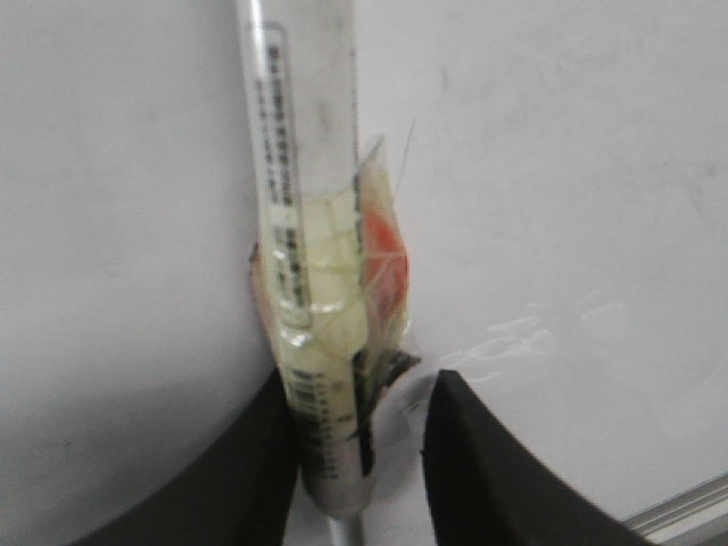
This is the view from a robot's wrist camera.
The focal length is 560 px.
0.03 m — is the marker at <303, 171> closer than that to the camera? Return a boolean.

False

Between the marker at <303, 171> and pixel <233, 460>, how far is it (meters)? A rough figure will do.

About 0.04 m.

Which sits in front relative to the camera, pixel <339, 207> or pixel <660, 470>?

Pixel <339, 207>.

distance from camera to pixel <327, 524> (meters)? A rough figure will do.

About 0.14 m.

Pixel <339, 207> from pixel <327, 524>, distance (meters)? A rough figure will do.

About 0.09 m.

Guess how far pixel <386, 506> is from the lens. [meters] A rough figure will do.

About 0.14 m.

